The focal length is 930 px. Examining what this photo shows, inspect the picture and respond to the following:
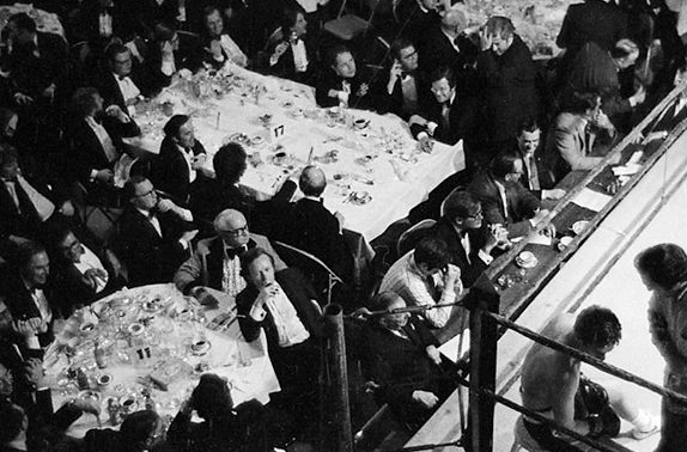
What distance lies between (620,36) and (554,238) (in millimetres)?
2228

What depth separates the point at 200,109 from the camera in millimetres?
6951

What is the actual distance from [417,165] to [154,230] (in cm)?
177

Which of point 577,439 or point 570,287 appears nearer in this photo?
point 577,439

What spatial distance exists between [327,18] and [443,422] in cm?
497

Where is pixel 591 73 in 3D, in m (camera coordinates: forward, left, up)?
(6.83, -1.83, 1.12)

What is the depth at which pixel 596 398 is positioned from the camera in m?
3.99

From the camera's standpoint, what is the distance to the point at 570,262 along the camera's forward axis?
5.18 meters

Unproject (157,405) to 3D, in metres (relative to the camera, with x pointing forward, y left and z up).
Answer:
(4.70, 0.93, -0.90)

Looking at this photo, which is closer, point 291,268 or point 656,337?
point 656,337

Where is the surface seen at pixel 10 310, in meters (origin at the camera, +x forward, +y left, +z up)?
(5.31, 1.87, -0.47)

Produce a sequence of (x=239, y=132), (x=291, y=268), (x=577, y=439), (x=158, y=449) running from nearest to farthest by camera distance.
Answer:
(x=577, y=439) → (x=158, y=449) → (x=291, y=268) → (x=239, y=132)

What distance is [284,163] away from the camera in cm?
630

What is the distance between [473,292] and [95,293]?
9.73 ft

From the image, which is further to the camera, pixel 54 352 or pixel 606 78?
pixel 606 78

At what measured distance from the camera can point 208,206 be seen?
6.04 m

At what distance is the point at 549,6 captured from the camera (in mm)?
8076

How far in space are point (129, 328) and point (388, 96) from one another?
294 centimetres

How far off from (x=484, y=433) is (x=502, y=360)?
74 centimetres

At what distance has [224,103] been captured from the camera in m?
7.02

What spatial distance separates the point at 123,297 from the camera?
17.6 feet

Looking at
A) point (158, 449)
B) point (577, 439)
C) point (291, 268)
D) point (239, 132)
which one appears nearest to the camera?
point (577, 439)

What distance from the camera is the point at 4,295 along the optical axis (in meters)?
5.36
